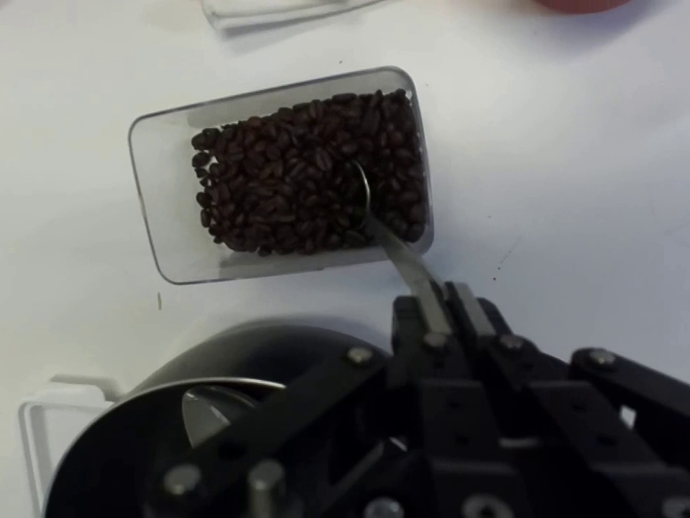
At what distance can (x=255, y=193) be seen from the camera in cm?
30.9

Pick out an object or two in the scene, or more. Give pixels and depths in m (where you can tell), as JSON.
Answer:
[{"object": "spoon", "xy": [405, 260]}, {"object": "beans", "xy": [284, 188], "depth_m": 0.296}]

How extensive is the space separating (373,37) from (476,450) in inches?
10.28

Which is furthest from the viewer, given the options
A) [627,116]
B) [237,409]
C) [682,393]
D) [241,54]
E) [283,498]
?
[237,409]

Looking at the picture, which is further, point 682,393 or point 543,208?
point 543,208

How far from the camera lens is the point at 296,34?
303 mm

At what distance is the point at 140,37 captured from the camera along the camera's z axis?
0.327 metres

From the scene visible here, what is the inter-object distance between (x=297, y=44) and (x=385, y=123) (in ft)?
0.275

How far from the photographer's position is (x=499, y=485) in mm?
75

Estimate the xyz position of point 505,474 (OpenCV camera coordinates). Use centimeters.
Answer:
(2.4, 3.2, 7.8)

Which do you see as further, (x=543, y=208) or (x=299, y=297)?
(x=299, y=297)

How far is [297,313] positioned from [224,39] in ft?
0.569

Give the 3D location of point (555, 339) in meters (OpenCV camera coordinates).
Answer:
(0.122, 0.046, 0.306)

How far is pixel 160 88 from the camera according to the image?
331mm

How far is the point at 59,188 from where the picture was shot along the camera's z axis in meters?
0.362

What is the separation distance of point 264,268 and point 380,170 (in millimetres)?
110

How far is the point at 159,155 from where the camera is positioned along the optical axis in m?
0.340

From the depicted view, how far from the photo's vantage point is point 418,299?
15.9cm
